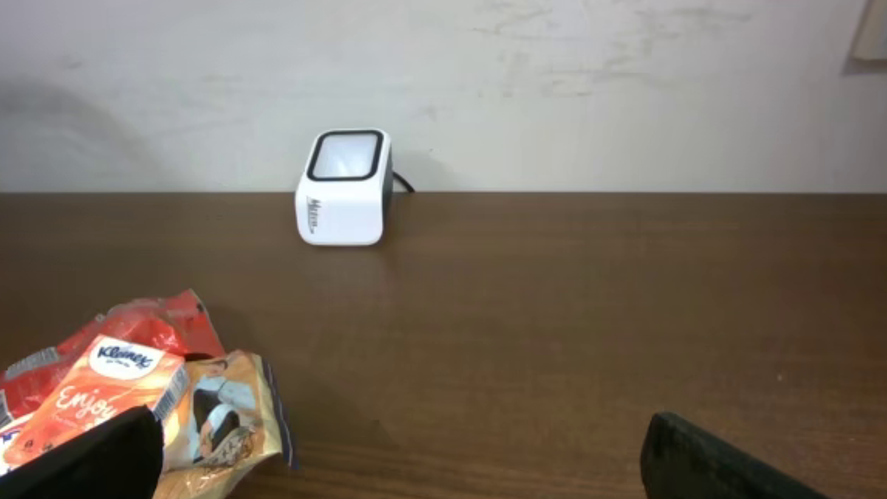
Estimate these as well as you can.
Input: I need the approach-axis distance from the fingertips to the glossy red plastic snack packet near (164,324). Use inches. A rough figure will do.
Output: About 8 in
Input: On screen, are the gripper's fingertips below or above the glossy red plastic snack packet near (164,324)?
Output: Below
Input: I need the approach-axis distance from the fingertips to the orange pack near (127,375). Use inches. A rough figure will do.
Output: About 5 in
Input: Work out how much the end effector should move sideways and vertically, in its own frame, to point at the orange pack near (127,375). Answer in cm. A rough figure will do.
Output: Left 14 cm, down 10 cm
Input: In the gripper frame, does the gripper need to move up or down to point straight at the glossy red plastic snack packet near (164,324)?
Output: Down
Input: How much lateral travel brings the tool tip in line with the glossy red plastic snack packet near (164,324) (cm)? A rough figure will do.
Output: Left 16 cm
